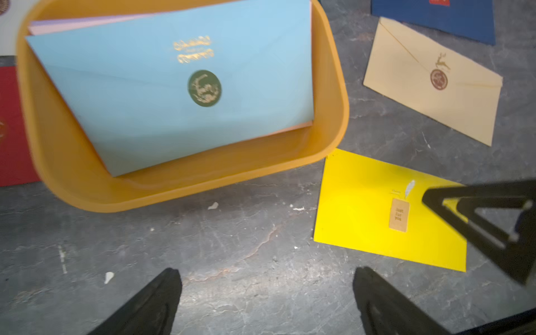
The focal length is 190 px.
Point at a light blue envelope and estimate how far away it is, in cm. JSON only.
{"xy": [121, 78], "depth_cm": 15.4}
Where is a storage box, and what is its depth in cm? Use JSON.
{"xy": [69, 168], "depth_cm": 14.2}
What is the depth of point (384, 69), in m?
0.26
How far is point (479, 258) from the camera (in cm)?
25.8
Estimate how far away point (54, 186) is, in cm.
12.6
